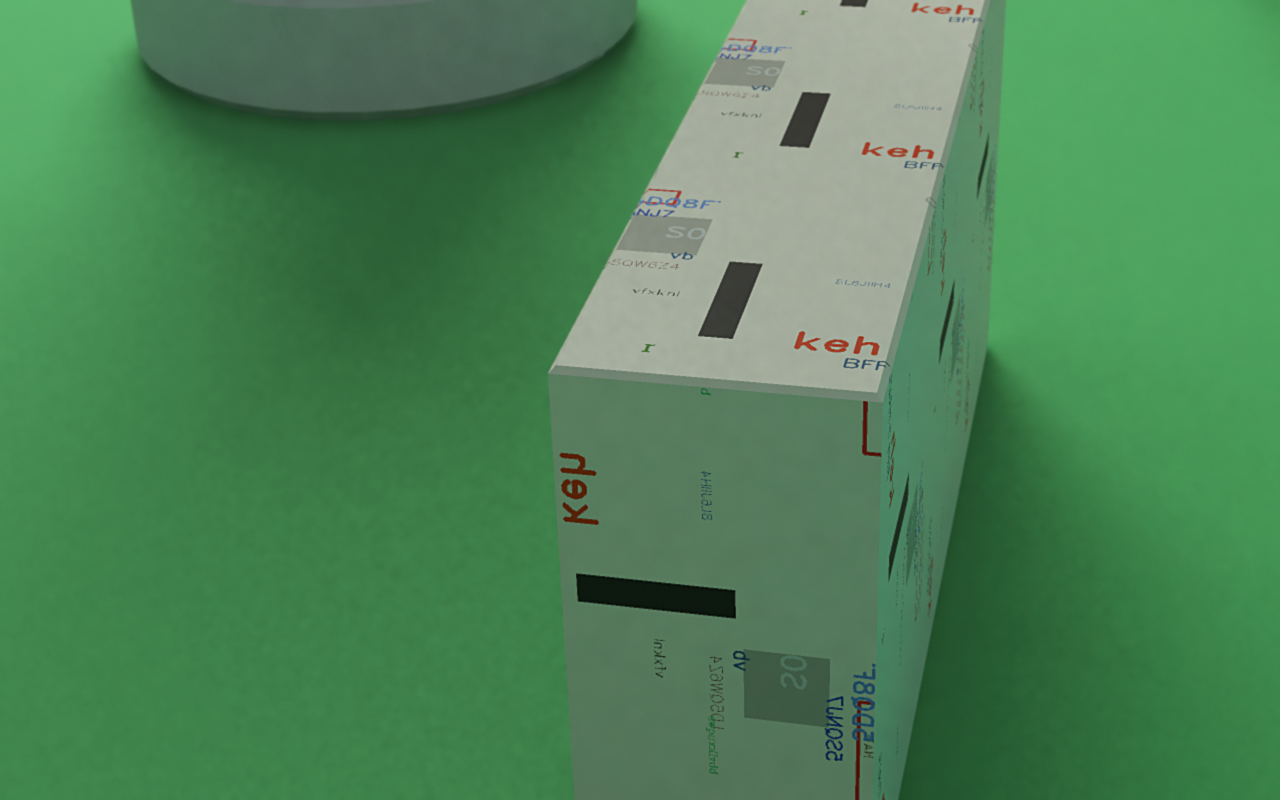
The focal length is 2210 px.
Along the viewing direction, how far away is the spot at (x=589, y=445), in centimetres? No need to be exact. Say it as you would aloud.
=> Twenty-seven centimetres
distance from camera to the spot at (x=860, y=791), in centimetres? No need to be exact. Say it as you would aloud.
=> Twenty-eight centimetres
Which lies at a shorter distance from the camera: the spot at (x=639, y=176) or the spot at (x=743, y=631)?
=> The spot at (x=743, y=631)
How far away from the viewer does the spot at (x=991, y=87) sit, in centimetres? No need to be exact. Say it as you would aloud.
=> Thirty-nine centimetres
